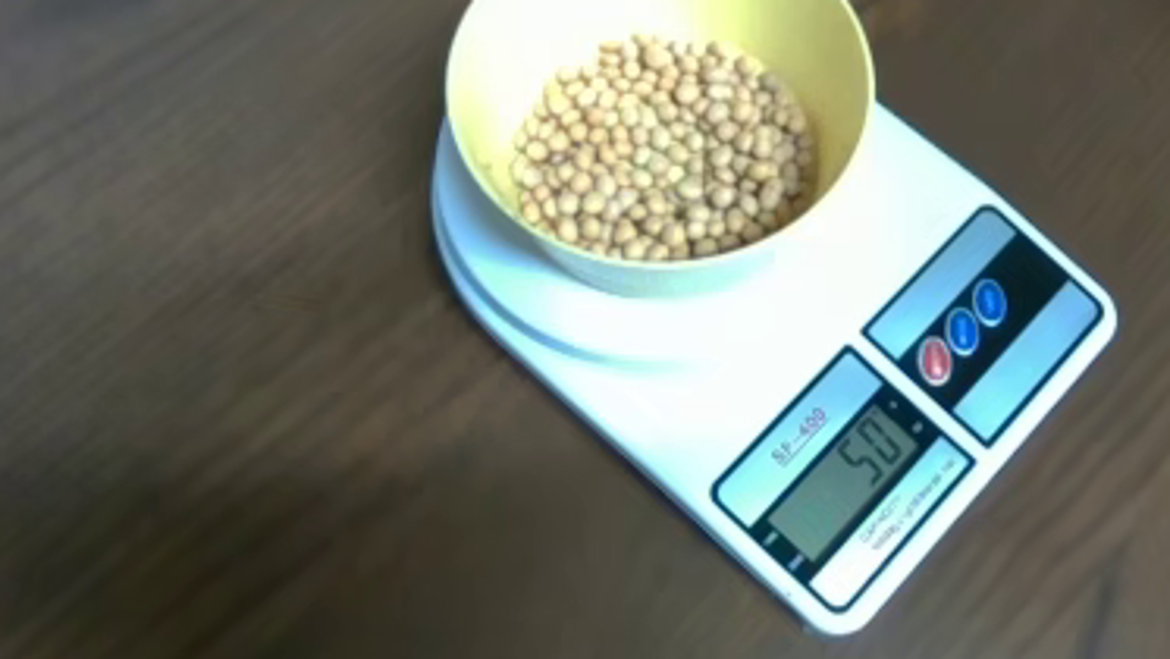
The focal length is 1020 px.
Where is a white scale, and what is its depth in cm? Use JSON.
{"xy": [820, 396], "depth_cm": 32.0}
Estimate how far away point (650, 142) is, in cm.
31.5
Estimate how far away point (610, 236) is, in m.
0.303
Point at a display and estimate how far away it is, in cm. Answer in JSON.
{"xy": [867, 456], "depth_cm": 31.7}
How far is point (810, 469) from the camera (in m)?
0.313
